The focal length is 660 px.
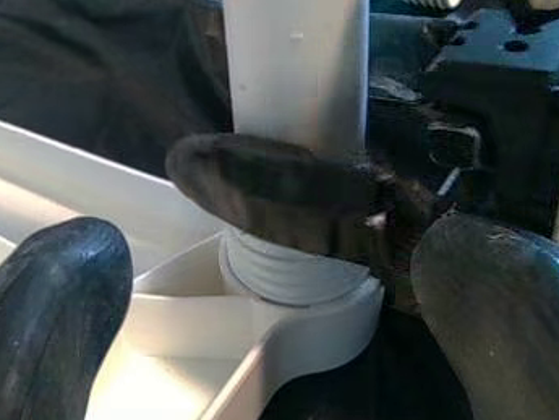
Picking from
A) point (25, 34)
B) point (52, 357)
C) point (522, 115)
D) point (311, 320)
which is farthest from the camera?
point (25, 34)

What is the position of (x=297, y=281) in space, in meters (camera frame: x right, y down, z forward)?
(0.005, 0.020, 0.187)

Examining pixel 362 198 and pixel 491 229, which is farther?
pixel 362 198

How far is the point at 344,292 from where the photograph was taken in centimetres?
19.4

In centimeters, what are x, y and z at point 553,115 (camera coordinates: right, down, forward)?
(5.4, -1.9, 13.4)

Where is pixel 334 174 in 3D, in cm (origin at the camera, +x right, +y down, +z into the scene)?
(1.3, -0.8, 15.2)

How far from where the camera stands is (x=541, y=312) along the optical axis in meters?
0.074

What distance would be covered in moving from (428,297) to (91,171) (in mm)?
168

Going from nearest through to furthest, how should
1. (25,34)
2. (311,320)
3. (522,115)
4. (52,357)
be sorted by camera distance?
(52,357) < (522,115) < (311,320) < (25,34)

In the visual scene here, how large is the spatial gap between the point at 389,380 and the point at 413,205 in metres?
0.079

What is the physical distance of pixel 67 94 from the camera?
0.326 metres

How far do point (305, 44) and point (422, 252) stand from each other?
66mm

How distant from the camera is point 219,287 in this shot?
214mm

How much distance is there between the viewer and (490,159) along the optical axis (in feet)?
0.482

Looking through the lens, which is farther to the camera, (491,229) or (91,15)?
(91,15)

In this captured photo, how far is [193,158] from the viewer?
17.2cm

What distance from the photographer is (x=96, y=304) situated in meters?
0.086

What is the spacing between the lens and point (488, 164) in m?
0.147

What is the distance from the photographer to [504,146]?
142mm

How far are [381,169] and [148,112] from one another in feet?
0.606

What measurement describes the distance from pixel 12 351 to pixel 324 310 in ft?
0.443

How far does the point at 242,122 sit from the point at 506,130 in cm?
6.5

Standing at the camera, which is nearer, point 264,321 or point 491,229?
point 491,229
